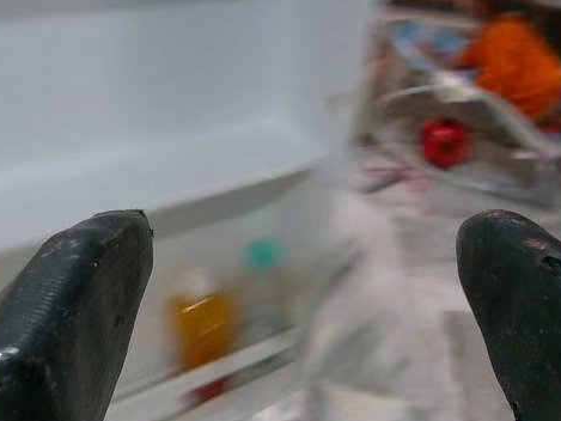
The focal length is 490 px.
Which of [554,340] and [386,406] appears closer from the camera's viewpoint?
[554,340]

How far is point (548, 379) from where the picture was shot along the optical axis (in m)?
0.072

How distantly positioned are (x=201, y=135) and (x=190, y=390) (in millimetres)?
298

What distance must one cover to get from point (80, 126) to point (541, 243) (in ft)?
1.251

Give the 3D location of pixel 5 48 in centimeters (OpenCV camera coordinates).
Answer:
(-18.8, -11.1, 33.0)

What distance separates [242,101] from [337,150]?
4.14 inches

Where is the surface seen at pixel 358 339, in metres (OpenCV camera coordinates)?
(0.165, 0.274, 1.042)

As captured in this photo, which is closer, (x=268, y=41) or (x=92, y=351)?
(x=92, y=351)

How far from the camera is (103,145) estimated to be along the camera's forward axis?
1.338ft

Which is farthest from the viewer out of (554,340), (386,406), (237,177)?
(386,406)

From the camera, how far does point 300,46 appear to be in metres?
0.437

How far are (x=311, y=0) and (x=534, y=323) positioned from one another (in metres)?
0.389

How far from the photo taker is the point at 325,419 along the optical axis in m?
0.908

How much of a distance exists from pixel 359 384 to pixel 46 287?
97.6 cm

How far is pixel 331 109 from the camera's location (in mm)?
439

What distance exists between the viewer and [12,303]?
0.206 feet

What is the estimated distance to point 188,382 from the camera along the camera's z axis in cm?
55.1

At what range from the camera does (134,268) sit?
0.299 feet

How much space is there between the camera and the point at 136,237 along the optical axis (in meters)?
0.092

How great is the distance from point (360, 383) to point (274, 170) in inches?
26.57

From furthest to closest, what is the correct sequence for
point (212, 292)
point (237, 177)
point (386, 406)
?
point (386, 406), point (212, 292), point (237, 177)

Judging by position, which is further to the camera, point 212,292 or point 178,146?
point 212,292

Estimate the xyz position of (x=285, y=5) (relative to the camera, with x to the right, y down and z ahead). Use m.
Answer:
(0.004, -0.180, 0.429)
